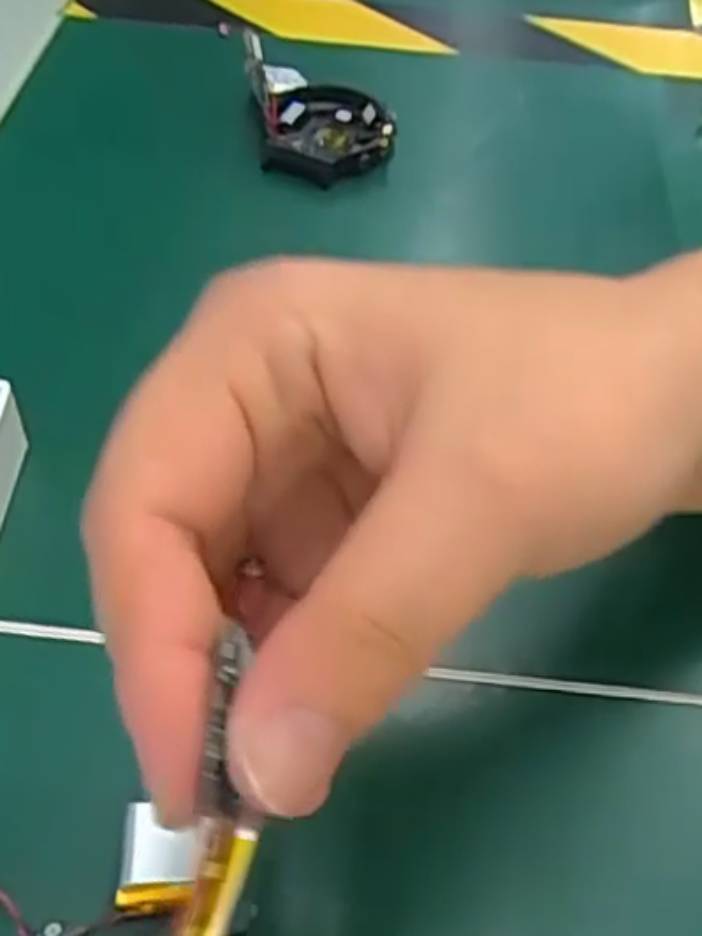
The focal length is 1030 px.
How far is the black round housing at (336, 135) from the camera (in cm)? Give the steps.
Opposite edges: (261, 136), (396, 136)
Real size ≈ 5.1 cm
Size in the image = 396 - 261 = 135 px
Depth = focal length · real size / size in the image = 1030 · 5.1 / 135 = 38.9 cm
